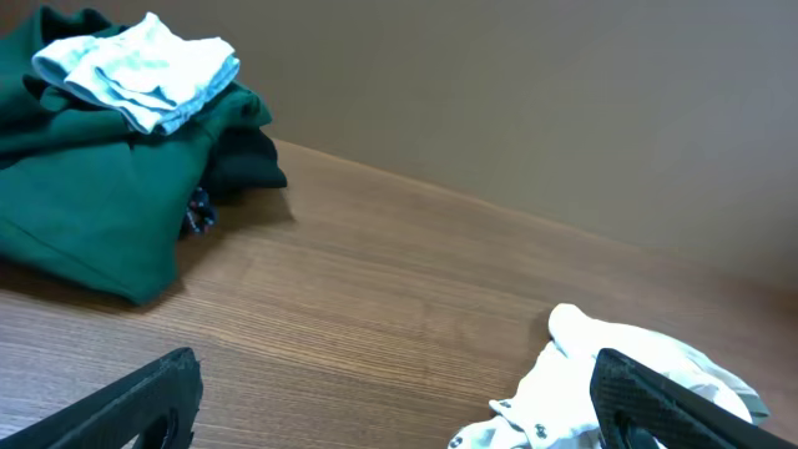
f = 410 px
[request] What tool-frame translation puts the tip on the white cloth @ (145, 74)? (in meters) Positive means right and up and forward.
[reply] -0.204, 0.040, 0.271
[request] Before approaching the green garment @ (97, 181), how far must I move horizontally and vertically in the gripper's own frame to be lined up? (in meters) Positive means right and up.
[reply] -0.214, -0.025
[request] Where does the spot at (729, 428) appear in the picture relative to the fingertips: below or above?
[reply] below
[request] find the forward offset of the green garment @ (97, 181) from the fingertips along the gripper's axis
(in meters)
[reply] 0.198
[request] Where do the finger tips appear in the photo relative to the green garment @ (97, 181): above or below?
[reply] below
